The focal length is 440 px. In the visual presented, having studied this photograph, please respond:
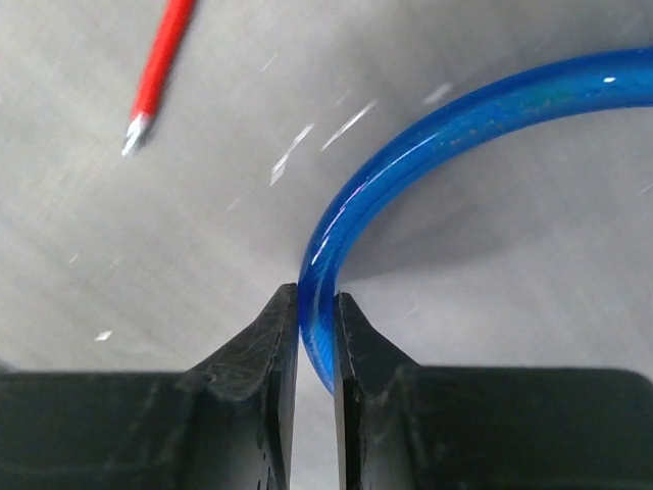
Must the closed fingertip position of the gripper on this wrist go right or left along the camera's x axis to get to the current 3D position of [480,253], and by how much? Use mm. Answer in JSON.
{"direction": "right", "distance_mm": 54}

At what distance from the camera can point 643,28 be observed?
96mm

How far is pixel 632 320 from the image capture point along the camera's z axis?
0.150 m

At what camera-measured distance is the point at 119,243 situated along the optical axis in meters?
0.174

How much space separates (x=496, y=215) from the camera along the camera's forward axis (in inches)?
5.25

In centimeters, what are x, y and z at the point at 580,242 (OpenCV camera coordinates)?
(7.7, -0.1, 13.4)

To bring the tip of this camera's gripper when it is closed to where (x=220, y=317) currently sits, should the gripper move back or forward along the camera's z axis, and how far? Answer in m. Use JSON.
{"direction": "forward", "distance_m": 0.043}

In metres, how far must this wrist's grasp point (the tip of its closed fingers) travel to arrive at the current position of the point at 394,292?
0.031

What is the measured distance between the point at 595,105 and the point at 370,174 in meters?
0.056

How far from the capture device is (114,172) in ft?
0.493

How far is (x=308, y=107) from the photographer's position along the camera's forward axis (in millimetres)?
122

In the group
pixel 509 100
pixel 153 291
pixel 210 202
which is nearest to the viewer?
pixel 509 100

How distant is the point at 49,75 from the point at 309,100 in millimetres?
80

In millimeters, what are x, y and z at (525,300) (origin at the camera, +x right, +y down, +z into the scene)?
(69, 19, 153)

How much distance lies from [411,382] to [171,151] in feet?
0.415

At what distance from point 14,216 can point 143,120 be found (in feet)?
0.282

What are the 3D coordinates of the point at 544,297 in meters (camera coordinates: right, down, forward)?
(0.074, 0.018, 0.150)

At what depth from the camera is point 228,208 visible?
151 mm

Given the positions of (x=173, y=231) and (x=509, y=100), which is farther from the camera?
(x=173, y=231)

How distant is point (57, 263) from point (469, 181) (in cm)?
17.2

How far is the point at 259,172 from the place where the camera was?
0.139m

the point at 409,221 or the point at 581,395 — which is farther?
the point at 409,221

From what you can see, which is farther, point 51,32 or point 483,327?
point 483,327

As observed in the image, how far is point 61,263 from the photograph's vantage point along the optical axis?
0.620ft

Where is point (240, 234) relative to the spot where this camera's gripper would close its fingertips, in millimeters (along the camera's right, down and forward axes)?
(-27, -21, 9)

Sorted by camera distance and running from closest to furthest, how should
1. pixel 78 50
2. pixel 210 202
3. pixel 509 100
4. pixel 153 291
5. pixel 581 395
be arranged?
pixel 581 395
pixel 509 100
pixel 78 50
pixel 210 202
pixel 153 291
